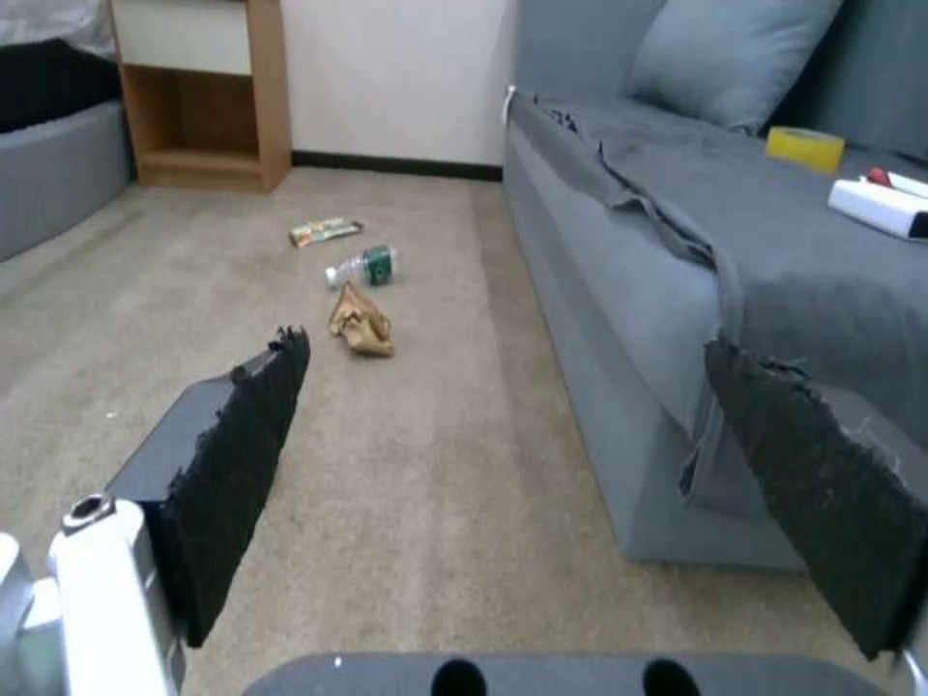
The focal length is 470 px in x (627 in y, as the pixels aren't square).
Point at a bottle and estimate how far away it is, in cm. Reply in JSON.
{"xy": [372, 267], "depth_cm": 108.9}
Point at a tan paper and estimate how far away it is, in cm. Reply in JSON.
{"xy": [356, 320], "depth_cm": 90.5}
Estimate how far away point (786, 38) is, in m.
1.00
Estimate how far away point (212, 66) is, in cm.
139.1
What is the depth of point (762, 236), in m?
0.49
